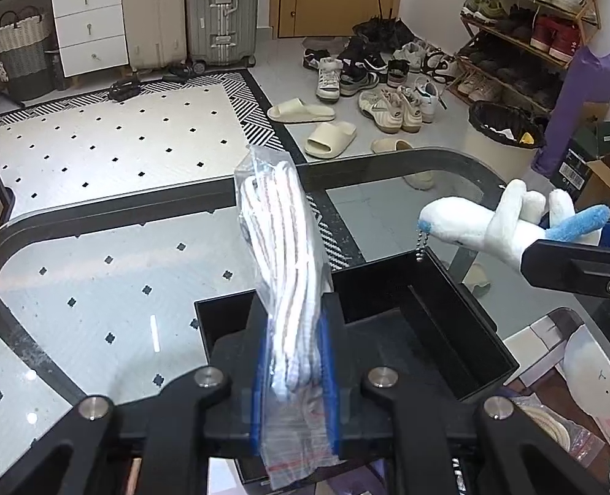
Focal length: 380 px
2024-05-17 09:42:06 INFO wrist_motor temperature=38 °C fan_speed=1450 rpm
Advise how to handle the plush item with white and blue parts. Grip it gently by its soft body, taking care not to snag the small chain attached to it.
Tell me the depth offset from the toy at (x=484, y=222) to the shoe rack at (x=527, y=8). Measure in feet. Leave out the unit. 3.5
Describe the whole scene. A gripper is working above a glass table with a dark frame, where a black open container sits near a white and blue plush item. Beyond the table are a light floor with small dark diamonds, many scattered shoes, a shoe rack, a waste bin and a grey suitcase.
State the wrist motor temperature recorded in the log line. The wrist motor temperature was 38 °C.
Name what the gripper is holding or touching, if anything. A clear plastic bag of white cord
